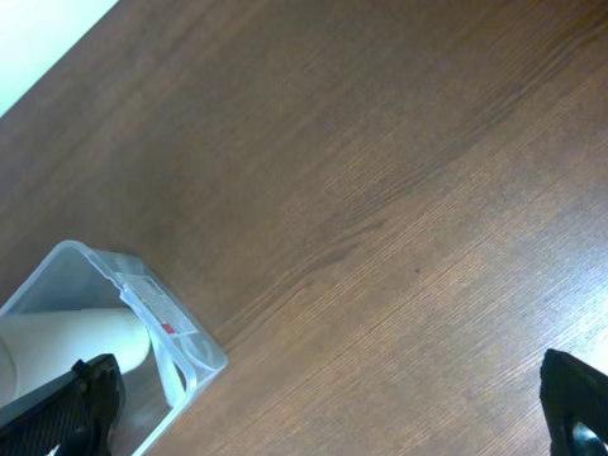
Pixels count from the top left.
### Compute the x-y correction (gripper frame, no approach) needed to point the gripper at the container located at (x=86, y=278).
Left 244 mm; down 153 mm.

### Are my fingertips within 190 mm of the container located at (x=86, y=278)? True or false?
False.

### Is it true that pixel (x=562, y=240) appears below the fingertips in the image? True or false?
False.

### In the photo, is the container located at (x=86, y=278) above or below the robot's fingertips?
Above.

